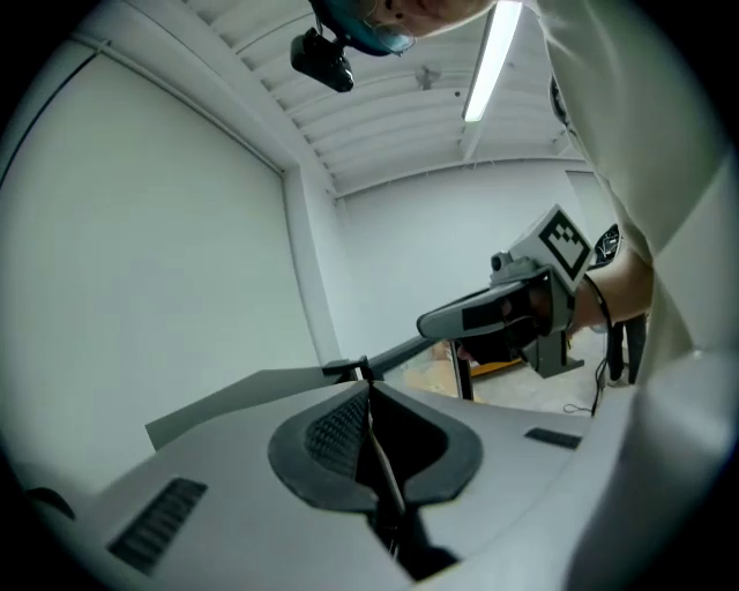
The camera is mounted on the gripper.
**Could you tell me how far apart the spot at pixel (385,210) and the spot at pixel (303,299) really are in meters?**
1.8

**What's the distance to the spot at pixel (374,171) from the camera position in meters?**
2.3

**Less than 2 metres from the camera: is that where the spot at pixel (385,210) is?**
No.

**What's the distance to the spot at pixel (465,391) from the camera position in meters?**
0.6

